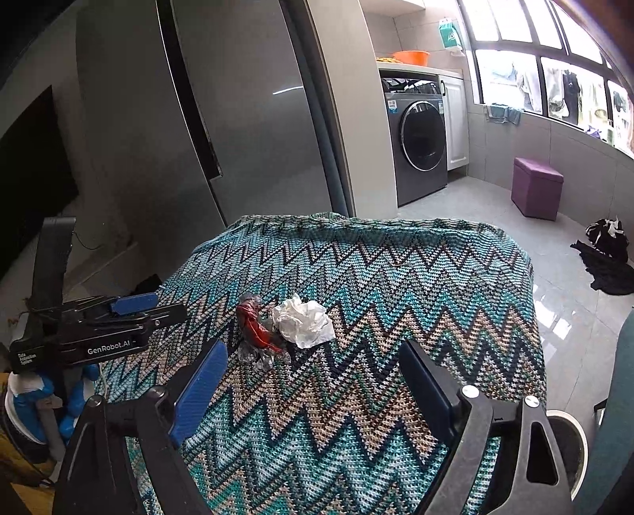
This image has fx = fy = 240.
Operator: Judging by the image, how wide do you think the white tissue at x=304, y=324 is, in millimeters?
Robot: Maybe 54 millimeters.
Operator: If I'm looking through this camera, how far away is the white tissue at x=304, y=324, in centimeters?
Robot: Looks like 25.5 centimeters.
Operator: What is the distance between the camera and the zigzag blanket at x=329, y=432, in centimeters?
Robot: 17.8 centimeters.
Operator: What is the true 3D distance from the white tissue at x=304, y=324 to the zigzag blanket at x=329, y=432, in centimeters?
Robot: Approximately 11.4 centimeters.
